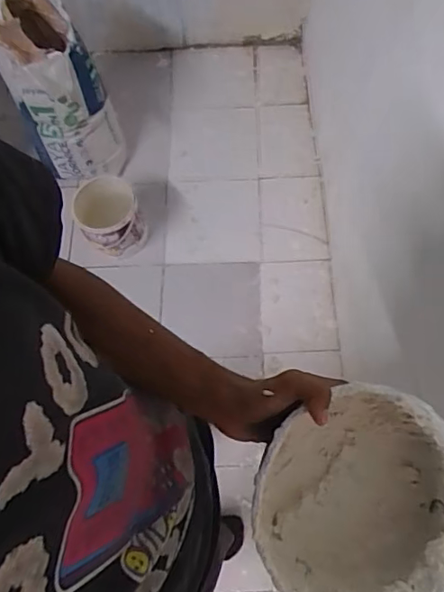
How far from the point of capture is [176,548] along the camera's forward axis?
450 mm

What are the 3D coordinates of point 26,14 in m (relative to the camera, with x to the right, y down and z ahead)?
(-0.464, -0.669, 1.229)

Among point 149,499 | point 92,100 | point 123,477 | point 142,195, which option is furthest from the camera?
point 142,195

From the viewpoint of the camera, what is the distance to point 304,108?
158.1 cm

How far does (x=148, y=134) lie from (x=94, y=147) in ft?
0.533

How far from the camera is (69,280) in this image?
0.478m

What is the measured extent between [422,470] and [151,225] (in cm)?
115.5

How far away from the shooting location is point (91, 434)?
1.075 feet

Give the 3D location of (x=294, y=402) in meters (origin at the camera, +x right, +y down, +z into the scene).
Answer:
(0.062, 0.091, 0.443)

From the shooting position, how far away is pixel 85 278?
48.2 centimetres

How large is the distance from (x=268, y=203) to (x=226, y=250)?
19.6 centimetres

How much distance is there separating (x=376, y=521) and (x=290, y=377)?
17.0 cm

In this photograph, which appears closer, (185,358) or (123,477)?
(123,477)

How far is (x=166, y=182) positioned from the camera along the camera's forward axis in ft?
4.998

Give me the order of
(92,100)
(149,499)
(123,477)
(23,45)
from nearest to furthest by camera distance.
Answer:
(123,477), (149,499), (23,45), (92,100)

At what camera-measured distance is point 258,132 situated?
5.140 feet

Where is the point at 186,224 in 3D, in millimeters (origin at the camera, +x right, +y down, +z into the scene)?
(-102, -208, 1498)

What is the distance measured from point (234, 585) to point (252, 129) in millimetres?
1238

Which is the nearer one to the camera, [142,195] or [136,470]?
[136,470]

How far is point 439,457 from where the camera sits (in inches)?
18.91

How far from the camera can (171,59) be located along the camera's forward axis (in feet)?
5.497

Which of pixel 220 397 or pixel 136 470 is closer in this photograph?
pixel 136 470

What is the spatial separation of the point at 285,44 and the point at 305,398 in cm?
145.9
